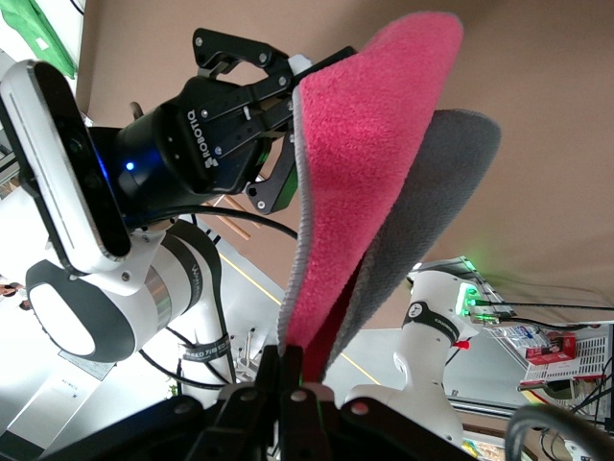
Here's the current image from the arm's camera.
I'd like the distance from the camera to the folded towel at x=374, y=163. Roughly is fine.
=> around 177mm
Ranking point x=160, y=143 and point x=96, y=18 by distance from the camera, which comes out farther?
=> point x=96, y=18
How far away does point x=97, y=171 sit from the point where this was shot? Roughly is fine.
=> around 234mm
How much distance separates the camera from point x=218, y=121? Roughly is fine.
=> around 273mm
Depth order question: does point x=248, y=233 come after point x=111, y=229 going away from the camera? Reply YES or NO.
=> YES
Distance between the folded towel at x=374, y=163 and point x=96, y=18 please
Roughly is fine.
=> around 939mm
